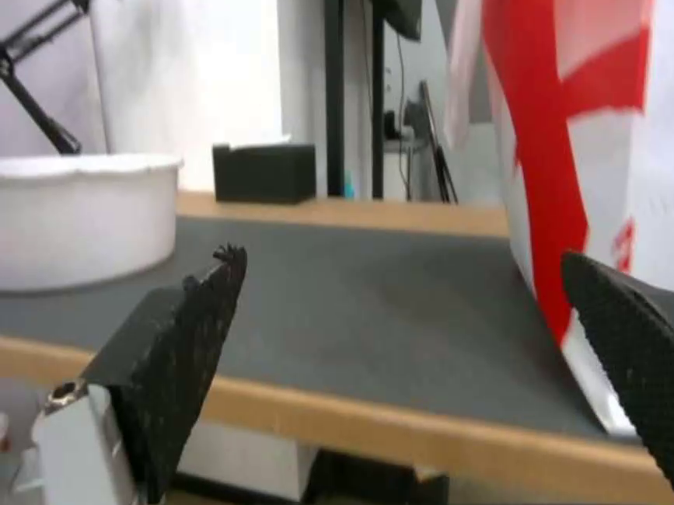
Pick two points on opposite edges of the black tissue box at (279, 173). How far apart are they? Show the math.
Physical size ≈ 22.3 cm
Edge pixels: (215, 175), (315, 173)
Size in pixels = √((315 − 215)² + (175 − 173)²) = 100 px
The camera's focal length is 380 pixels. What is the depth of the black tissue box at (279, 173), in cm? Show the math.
Distance = focal length × physical size ÷ size in pixels = 380 × 22.3 ÷ 100 = 84.7 cm
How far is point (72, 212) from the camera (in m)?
0.369
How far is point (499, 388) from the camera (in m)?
0.272
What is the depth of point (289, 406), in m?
0.267
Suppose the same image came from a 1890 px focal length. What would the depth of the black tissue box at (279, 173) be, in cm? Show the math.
Distance = focal length × physical size ÷ size in pixels = 1890 × 22.3 ÷ 100 = 421.5 cm
